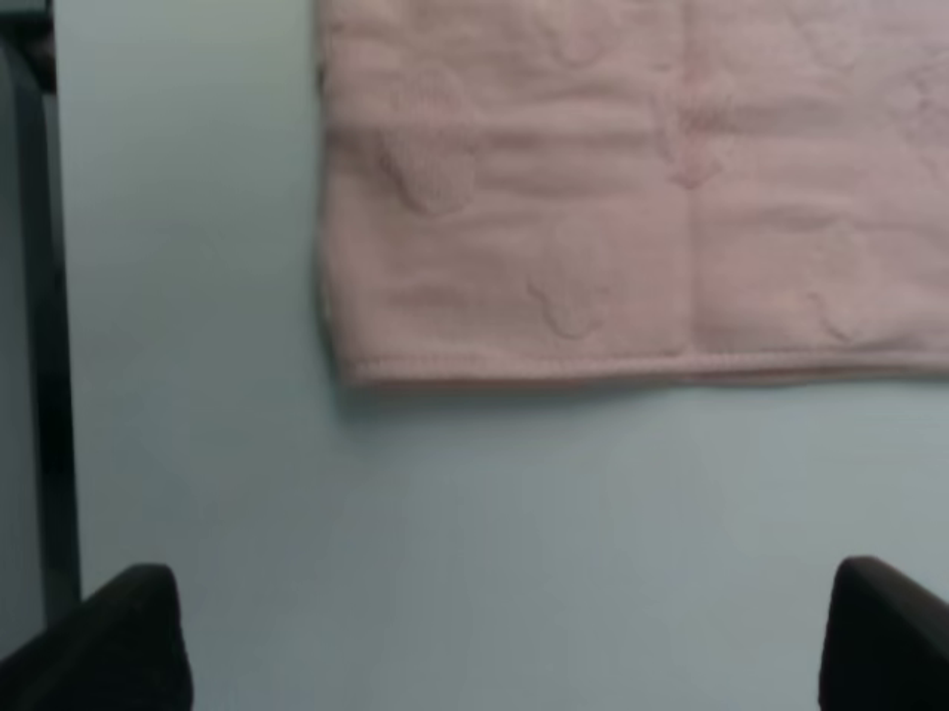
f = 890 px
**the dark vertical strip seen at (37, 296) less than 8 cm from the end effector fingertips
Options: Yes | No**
No

